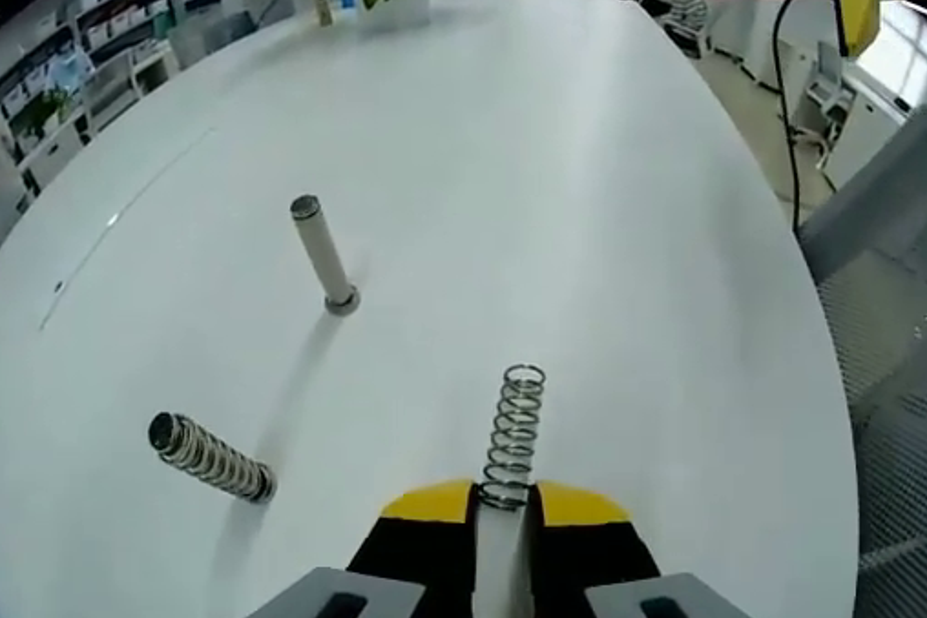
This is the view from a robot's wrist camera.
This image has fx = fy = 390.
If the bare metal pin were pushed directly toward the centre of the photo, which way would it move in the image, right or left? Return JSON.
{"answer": "right"}
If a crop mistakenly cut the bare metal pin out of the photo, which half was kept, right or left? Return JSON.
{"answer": "right"}
